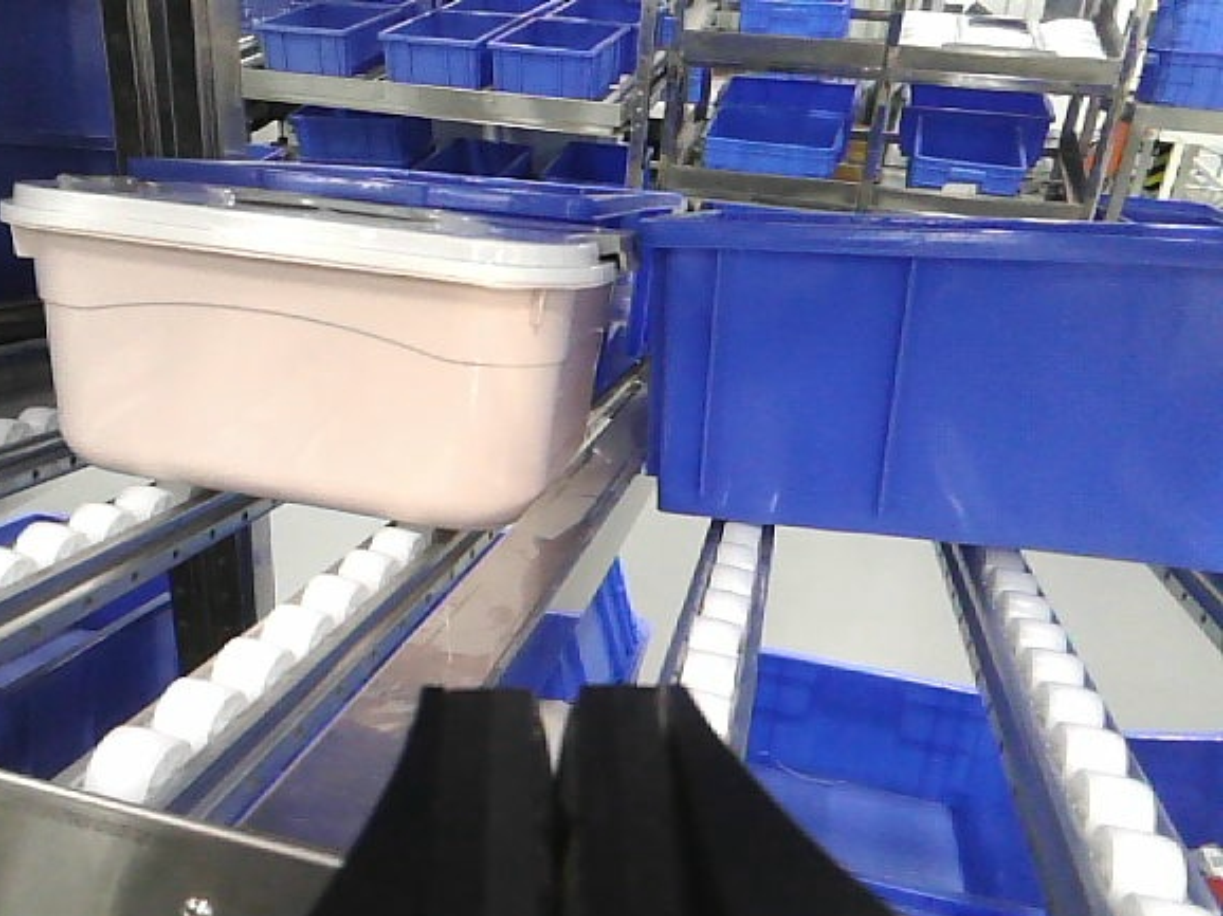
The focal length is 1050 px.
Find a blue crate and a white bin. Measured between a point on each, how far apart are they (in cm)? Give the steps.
Blue crate: at (927, 371), depth ≈ 55.6 cm
White bin: at (314, 350), depth ≈ 50.9 cm
Difference across the image ≈ 31.4 cm
Depth difference = 55.6 - 50.9 = 4.7 cm
Straight-line distance = √(difference across the image² + depth difference²) = √(31.4² + 4.7²) = 31.7 cm
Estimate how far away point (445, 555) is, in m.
0.532
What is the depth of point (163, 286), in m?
0.517
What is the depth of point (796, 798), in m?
1.218
